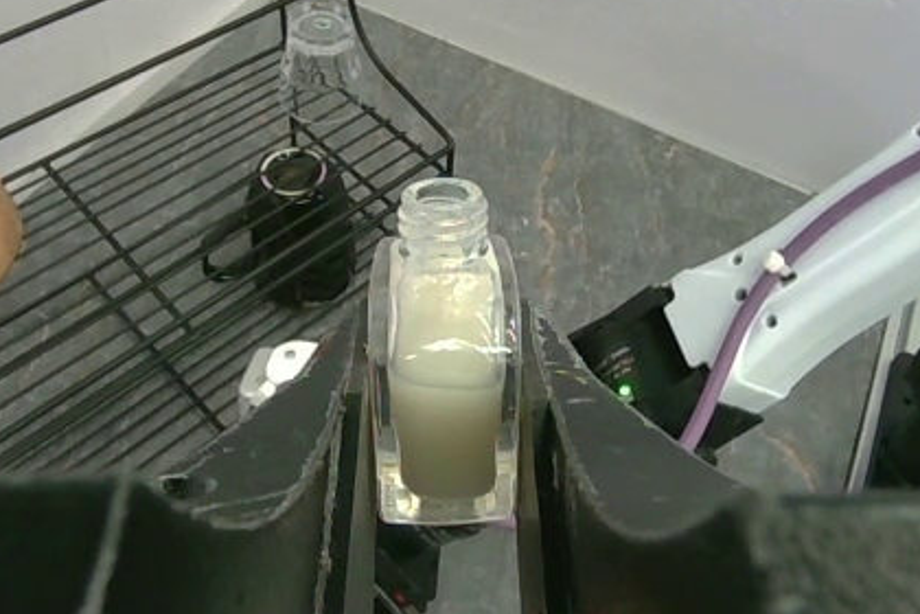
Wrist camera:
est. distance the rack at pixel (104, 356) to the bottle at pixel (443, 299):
607 mm.
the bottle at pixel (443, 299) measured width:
20 mm.
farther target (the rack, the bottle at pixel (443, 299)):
The rack.
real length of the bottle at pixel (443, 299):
48 mm.
